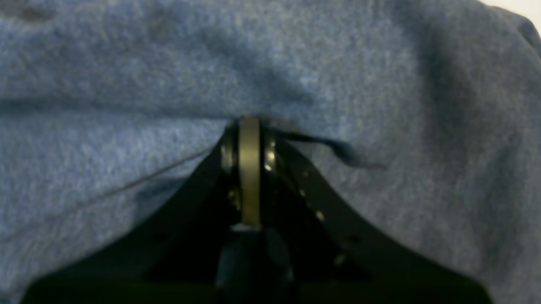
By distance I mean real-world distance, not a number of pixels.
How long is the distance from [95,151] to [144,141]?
0.76 inches

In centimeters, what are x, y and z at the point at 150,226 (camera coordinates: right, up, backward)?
(-2.9, -1.8, -6.1)

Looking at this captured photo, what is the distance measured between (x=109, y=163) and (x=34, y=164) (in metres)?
0.027

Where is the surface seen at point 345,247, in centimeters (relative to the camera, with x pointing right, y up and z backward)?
(1.7, -2.1, -5.6)

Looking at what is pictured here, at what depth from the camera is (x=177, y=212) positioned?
0.066 meters

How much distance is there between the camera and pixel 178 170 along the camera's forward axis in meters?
0.104

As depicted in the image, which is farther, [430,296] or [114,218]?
[114,218]

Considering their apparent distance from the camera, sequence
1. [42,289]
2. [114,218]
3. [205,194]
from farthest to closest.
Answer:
1. [114,218]
2. [205,194]
3. [42,289]

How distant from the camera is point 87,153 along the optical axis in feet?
0.325

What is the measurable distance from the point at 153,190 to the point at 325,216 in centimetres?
7.3

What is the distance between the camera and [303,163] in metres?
0.089

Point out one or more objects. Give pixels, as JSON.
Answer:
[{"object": "t-shirt", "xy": [114, 52]}]

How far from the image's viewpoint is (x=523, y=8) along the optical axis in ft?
0.432

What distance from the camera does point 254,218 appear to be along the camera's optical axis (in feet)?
0.318

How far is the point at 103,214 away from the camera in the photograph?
3.95 inches

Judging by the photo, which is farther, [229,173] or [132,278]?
[229,173]

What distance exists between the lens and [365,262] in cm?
5.3
